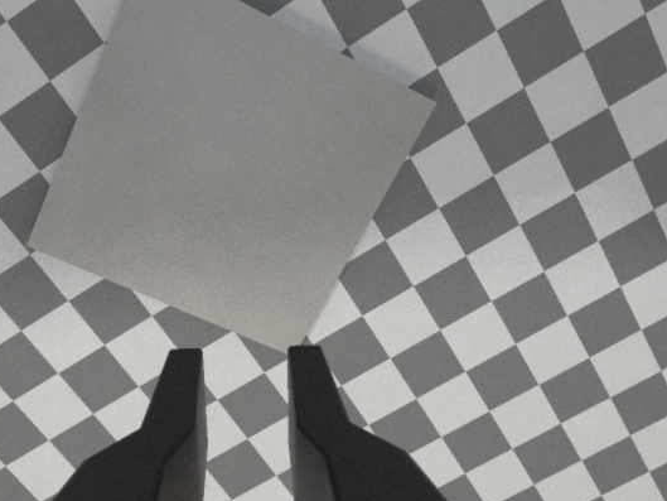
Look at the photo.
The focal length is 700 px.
Can you tell how far the tile @ (x=225, y=159) is from the camera?
About 20.1 cm
Can you estimate how far the spot at pixel (x=663, y=463) is from the tile @ (x=225, y=159)?
About 19.6 cm
Work out how far the spot at pixel (x=347, y=300) is from the camera's viewpoint.
About 22.8 cm
In this picture, how far from the camera is the spot at pixel (x=82, y=66)?
About 19.0 cm
What's the 3D distance the spot at pixel (x=247, y=168) to the spot at pixel (x=185, y=168)?
About 1.8 cm
